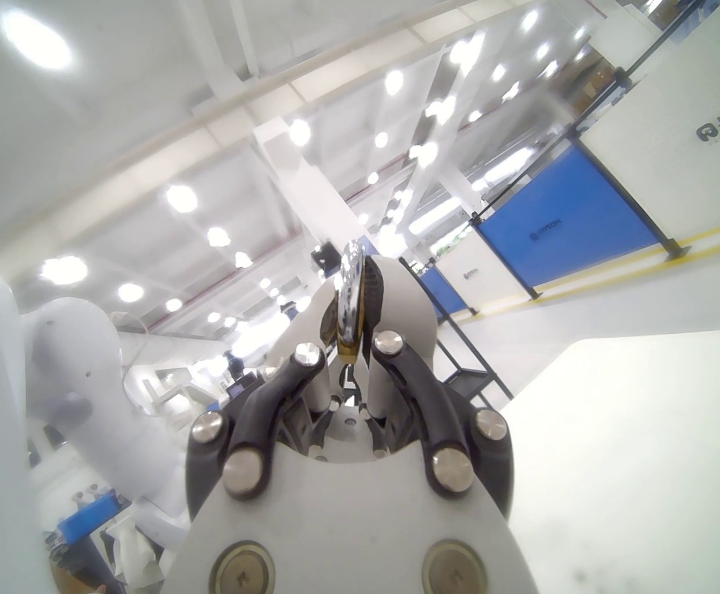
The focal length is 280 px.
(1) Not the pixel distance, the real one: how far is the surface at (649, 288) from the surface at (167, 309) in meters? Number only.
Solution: 5.46
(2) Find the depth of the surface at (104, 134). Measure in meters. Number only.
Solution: 1.94
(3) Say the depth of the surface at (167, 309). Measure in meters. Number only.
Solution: 4.19
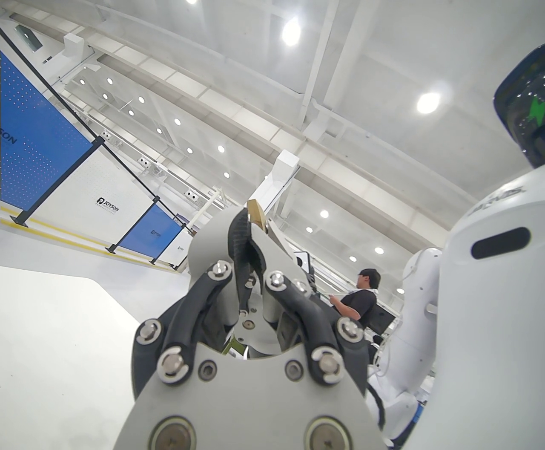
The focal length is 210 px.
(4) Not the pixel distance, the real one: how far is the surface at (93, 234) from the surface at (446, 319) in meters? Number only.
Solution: 3.45
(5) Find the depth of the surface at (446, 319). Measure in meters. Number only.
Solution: 0.24
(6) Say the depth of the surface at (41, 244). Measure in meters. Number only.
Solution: 1.73
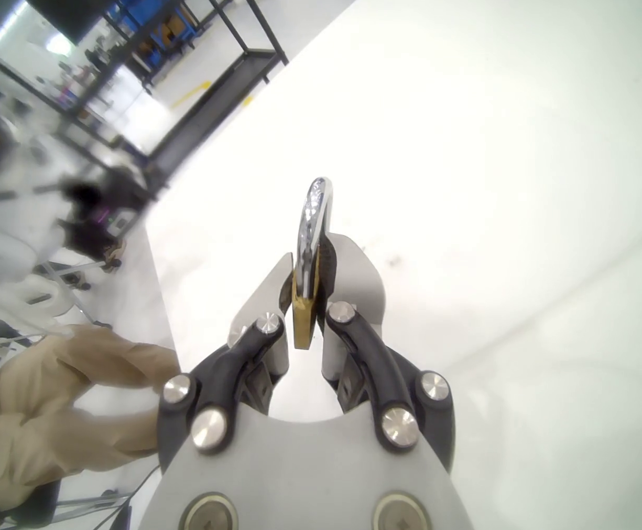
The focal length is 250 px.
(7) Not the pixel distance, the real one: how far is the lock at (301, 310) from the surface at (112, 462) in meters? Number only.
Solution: 0.78
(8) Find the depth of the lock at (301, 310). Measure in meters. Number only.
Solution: 0.11
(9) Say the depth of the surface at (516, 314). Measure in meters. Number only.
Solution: 0.14
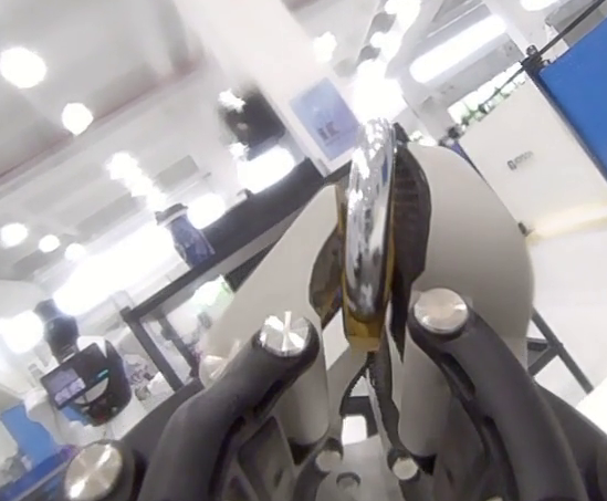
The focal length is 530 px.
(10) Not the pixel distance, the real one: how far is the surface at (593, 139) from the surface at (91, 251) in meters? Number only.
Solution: 4.79
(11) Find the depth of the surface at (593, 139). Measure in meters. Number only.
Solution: 3.07
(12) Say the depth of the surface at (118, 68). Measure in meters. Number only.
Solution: 3.95
